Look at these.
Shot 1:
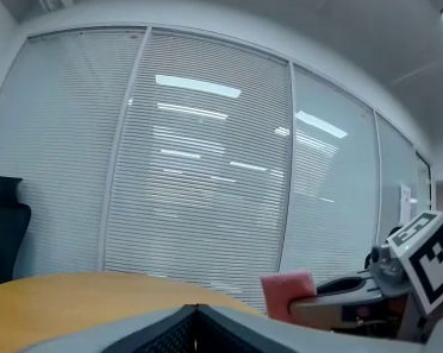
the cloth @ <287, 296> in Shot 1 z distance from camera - 174mm
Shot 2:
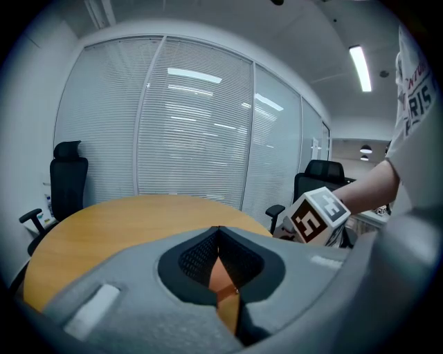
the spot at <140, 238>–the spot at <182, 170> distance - 678mm
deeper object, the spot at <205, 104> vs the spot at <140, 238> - the spot at <205, 104>
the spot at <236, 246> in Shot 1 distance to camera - 1041mm
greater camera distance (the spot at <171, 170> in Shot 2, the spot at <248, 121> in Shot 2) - the spot at <248, 121> in Shot 2
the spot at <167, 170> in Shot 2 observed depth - 869mm
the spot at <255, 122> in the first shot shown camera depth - 1248mm
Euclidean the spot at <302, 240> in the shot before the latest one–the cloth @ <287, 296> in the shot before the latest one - 1157mm
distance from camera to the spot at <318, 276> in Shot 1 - 1171mm
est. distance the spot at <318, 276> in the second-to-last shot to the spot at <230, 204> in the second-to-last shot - 908mm
